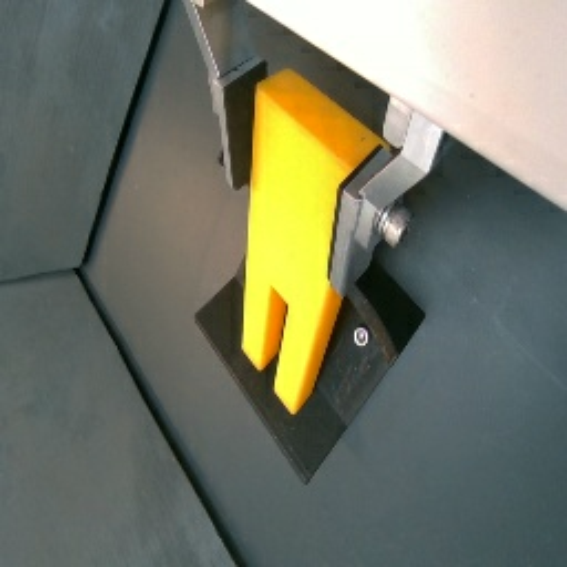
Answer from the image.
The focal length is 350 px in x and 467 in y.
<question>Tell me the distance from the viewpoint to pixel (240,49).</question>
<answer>5.1 in</answer>
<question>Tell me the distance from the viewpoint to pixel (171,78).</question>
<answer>11.9 in</answer>
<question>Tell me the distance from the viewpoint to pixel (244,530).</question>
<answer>11.8 in</answer>
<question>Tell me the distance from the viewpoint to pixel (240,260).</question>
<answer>11.0 in</answer>
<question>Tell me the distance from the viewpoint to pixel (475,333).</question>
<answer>7.8 in</answer>
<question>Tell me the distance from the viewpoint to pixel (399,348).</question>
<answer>6.1 in</answer>
